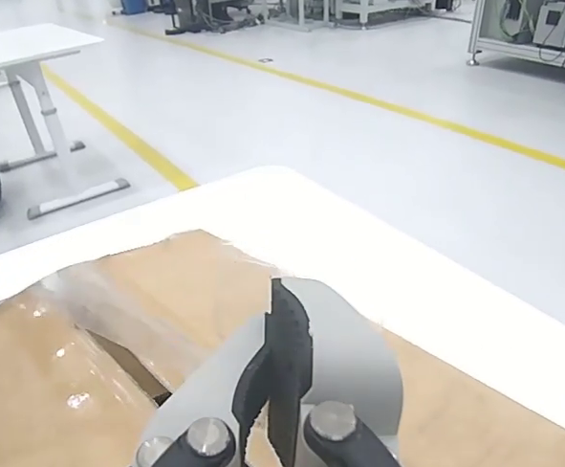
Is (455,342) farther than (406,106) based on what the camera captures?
No

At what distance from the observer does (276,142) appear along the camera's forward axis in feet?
8.42

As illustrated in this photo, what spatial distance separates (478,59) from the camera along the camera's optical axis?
3.63 meters

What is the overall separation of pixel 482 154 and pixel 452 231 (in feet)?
2.36

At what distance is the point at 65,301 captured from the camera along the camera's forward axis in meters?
0.28

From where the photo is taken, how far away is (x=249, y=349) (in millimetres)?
109

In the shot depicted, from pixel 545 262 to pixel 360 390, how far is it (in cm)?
171.5

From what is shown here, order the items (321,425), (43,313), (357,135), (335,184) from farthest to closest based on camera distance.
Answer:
(357,135) → (335,184) → (43,313) → (321,425)

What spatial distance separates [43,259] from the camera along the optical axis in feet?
2.14

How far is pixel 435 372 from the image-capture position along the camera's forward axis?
8.68 inches

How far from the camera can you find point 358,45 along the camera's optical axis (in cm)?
420.2

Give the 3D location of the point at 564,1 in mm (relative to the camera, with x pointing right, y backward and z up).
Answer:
(1709, -3005, 1412)

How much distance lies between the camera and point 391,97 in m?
3.05

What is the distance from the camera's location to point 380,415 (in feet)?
0.30

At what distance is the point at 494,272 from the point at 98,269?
1.49m

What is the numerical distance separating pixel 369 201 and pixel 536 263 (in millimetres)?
699

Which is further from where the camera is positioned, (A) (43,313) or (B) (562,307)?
(B) (562,307)

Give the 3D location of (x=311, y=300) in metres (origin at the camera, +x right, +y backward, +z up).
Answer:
(0.006, -0.110, -0.017)

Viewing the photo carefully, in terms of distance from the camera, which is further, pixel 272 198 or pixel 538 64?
pixel 538 64

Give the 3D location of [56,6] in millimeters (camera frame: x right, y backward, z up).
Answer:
(-2520, -5391, 2472)

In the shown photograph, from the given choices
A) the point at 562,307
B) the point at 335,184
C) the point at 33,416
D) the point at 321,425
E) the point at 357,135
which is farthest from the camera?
the point at 357,135

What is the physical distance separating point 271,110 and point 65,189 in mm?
1331
